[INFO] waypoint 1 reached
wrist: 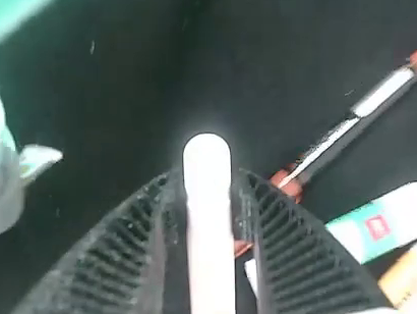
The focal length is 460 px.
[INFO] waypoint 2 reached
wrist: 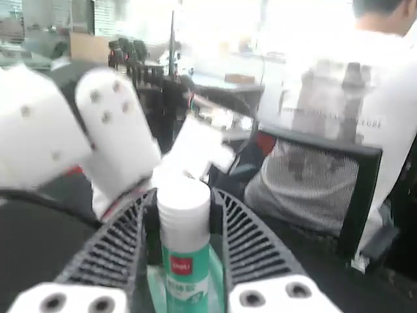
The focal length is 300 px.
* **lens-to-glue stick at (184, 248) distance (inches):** 5
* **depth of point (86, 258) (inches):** 3
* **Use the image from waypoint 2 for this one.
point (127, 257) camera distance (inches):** 3
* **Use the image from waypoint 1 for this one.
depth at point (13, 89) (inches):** 7
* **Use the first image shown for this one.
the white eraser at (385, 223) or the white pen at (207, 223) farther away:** white eraser
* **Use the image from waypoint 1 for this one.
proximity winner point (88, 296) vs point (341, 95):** point (88, 296)
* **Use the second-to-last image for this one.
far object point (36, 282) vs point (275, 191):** point (36, 282)
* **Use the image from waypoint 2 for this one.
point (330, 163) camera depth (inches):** 24
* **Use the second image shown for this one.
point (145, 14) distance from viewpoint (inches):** 92
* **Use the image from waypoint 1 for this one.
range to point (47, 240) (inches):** 7
